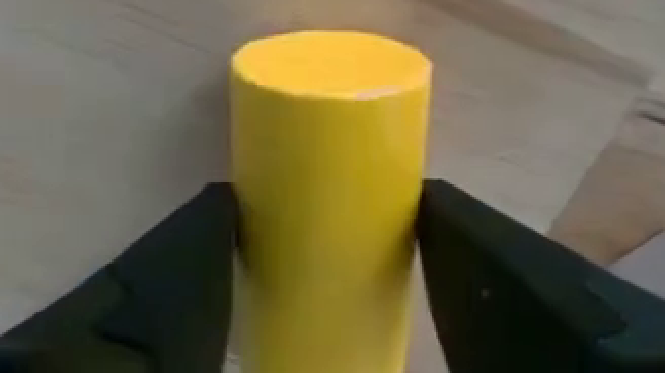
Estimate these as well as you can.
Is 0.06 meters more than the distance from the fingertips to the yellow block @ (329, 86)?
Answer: yes
